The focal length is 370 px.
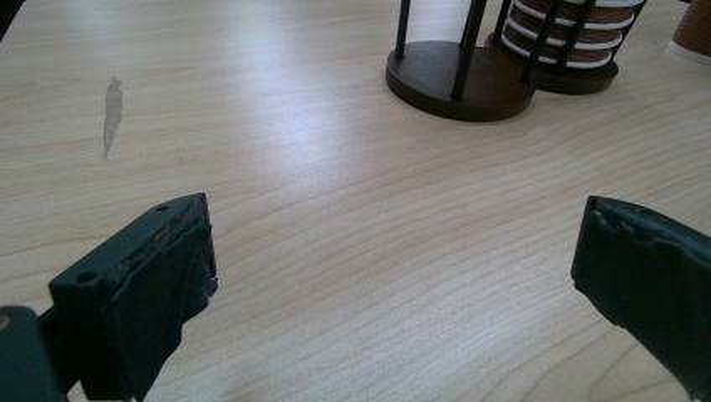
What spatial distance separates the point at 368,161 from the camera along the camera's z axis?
199mm

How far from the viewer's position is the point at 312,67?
0.909 ft

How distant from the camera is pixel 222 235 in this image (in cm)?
15.5

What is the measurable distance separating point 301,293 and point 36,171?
5.82 inches

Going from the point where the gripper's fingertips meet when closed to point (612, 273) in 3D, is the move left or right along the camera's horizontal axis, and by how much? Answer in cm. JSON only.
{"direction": "right", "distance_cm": 4.6}

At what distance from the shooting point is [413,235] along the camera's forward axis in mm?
163

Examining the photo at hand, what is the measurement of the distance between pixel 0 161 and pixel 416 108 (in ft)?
0.754

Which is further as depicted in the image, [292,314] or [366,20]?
[366,20]

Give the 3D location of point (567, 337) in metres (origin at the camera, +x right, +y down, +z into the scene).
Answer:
(0.077, 0.050, 0.132)

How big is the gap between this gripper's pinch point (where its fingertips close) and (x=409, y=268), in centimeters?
4.8

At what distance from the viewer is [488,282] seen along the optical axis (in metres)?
0.147

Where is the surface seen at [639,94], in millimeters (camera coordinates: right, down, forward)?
(227, -85, 288)

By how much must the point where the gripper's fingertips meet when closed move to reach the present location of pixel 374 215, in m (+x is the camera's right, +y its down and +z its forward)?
(-0.001, 0.005, 0.059)

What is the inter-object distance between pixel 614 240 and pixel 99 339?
0.097 m

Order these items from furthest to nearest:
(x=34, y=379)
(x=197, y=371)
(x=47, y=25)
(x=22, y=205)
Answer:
(x=47, y=25)
(x=22, y=205)
(x=197, y=371)
(x=34, y=379)

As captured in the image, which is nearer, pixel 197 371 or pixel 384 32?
pixel 197 371

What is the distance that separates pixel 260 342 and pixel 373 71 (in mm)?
222

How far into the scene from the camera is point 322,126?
22.0 centimetres

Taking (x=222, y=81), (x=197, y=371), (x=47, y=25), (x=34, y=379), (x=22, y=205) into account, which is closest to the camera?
(x=34, y=379)

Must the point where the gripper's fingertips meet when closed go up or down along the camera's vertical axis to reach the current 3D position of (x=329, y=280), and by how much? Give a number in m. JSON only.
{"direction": "down", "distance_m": 0.029}

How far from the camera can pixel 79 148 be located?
19.0cm

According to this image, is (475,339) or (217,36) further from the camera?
(217,36)

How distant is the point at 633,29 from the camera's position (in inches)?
16.39

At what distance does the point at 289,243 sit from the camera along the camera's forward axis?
154mm

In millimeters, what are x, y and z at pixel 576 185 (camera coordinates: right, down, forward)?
(120, -9, 197)

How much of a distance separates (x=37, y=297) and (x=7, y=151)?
0.103 metres

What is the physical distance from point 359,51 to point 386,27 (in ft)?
0.220
